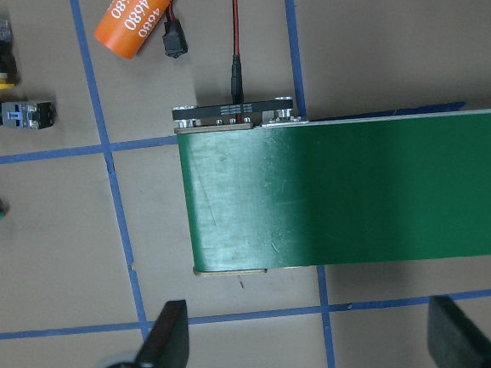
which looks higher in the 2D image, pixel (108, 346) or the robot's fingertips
the robot's fingertips
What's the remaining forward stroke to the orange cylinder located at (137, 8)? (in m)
~0.264 metres
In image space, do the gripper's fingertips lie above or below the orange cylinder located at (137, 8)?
below
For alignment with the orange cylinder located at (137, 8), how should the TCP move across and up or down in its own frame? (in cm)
15.5 centimetres to the left; 18.9 centimetres up
